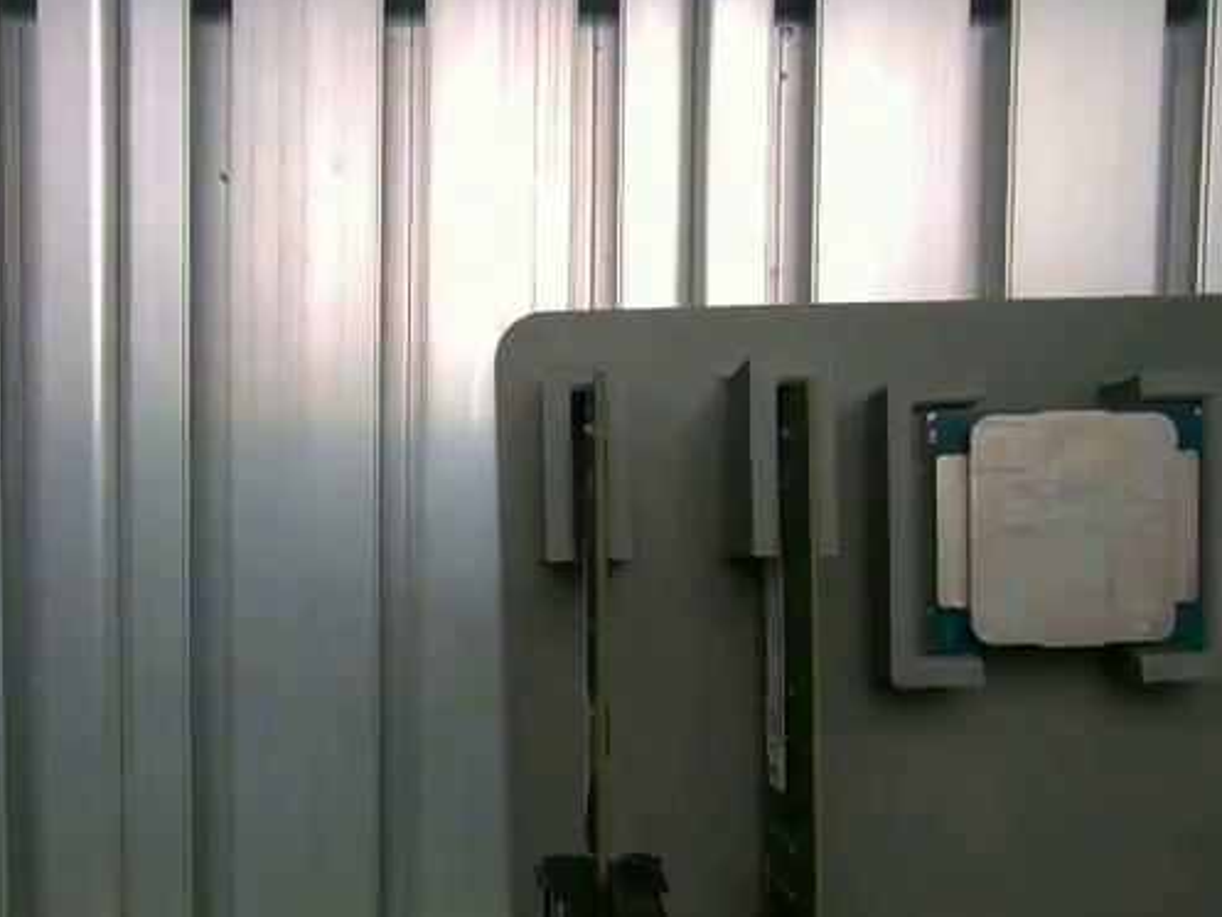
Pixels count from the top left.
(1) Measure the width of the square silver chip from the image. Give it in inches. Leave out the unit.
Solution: 1.6
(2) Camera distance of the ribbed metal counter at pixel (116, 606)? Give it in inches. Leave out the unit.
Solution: 8.0
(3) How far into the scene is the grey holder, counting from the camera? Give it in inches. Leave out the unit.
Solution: 7.5
